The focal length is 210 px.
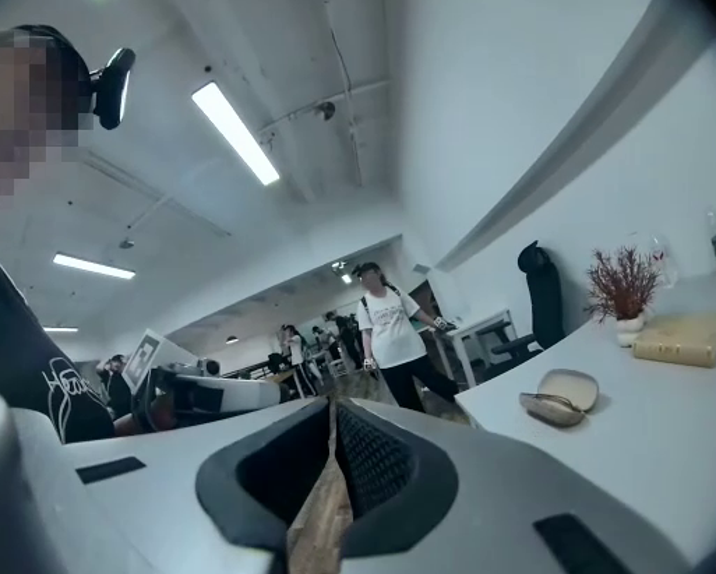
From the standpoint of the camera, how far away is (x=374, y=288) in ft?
6.26

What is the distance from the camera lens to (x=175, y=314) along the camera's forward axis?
3183 mm

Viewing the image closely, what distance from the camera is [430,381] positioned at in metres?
1.75

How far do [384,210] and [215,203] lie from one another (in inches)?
97.72

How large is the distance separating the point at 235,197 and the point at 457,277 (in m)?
3.19

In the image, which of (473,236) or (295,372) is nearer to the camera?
(473,236)

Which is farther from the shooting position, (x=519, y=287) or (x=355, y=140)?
(x=355, y=140)

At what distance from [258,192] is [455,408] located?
3616mm

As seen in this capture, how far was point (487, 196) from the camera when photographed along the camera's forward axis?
4.194 ft

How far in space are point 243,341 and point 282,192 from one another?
11.425 feet

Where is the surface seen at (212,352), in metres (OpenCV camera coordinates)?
(-3.621, 1.635, 4.430)

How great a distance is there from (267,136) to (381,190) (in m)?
1.87

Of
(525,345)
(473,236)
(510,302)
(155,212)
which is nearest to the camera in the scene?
(525,345)

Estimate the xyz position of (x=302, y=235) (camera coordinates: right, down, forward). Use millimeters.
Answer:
(-857, -811, 3169)

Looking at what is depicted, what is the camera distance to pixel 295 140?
2.10 m

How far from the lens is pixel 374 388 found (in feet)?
10.76

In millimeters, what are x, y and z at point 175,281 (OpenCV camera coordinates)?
(-3546, -151, 3263)

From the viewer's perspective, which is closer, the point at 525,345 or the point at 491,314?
the point at 525,345

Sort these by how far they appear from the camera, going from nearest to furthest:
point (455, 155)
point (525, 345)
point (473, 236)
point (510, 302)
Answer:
point (525, 345) < point (455, 155) < point (510, 302) < point (473, 236)

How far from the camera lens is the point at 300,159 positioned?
2439 millimetres

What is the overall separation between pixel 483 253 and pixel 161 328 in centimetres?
540.7

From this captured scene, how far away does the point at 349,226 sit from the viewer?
3.12 m

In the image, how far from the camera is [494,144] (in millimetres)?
993
